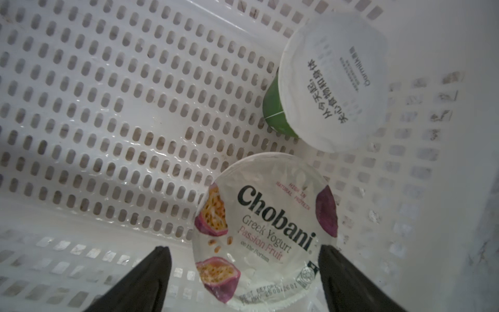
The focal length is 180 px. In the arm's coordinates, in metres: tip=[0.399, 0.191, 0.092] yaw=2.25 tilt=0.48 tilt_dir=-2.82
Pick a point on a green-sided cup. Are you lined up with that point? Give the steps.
Green-sided cup: at (324, 94)
Where the gripper would land: (243, 244)
Gap right in the image ~ 0.040 m
Gap up in the image ~ 0.082 m
Image right, in the arm's axes = (cos(yaw), sin(yaw)) = (cos(2.25), sin(2.25)) = (-0.628, 0.778)
Image up, in the arm's axes = (-sin(yaw), cos(yaw)) = (-0.778, -0.628)
Move = gap right * image right + gap up * image up = 0.040 * (-0.628, 0.778) + 0.082 * (-0.778, -0.628) = (-0.089, -0.020) m
Target = tip + move = (0.399, 0.191) + (-0.089, -0.020) = (0.310, 0.171) m
Length of the move = sqrt((-0.089)**2 + (-0.020)**2) = 0.091 m
Lined up (within 0.02 m)? 0.091 >= 0.02, so no
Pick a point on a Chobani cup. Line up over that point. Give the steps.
Chobani cup: at (264, 229)
Where the gripper would land: (243, 244)
Gap right in the image ~ 0.013 m
Gap up in the image ~ 0.009 m
Image right, in the arm's axes = (cos(yaw), sin(yaw)) = (cos(2.25), sin(2.25)) = (-0.628, 0.778)
Image up, in the arm's axes = (-sin(yaw), cos(yaw)) = (-0.778, -0.628)
Move = gap right * image right + gap up * image up = 0.013 * (-0.628, 0.778) + 0.009 * (-0.778, -0.628) = (-0.015, 0.004) m
Target = tip + move = (0.399, 0.191) + (-0.015, 0.004) = (0.384, 0.195) m
Length of the move = sqrt((-0.015)**2 + 0.004**2) = 0.016 m
Lined up to begin with (within 0.02 m)? 0.016 < 0.02, so yes
